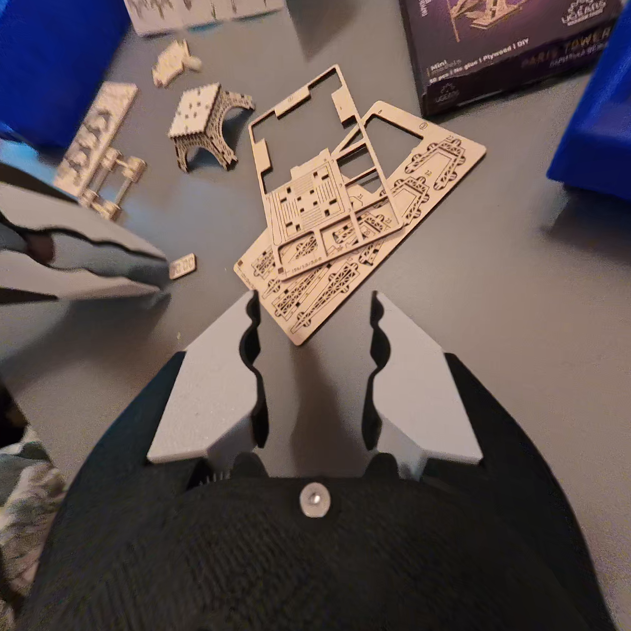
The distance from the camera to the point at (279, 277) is 0.190 meters.
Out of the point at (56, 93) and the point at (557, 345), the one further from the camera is the point at (56, 93).
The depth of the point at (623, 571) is 0.104 meters.
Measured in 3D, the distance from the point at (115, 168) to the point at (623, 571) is 0.515 meters.
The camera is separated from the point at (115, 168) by 0.327 meters.
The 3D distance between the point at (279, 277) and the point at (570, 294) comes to 0.162 meters.
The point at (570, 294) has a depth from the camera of 0.128 meters.
